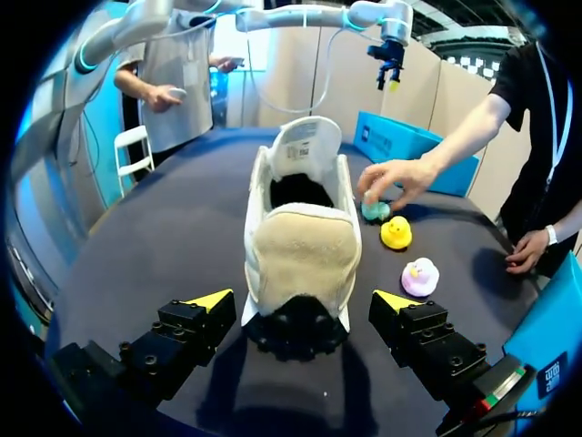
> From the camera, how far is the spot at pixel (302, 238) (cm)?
8.2 centimeters
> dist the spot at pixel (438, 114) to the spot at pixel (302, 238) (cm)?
248.2 centimeters
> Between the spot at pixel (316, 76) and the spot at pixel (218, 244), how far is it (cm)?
185.6 centimeters
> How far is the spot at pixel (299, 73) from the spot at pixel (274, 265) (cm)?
194.8 centimeters
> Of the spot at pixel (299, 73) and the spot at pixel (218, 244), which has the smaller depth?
The spot at pixel (218, 244)
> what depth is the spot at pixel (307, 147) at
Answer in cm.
16.9 centimeters
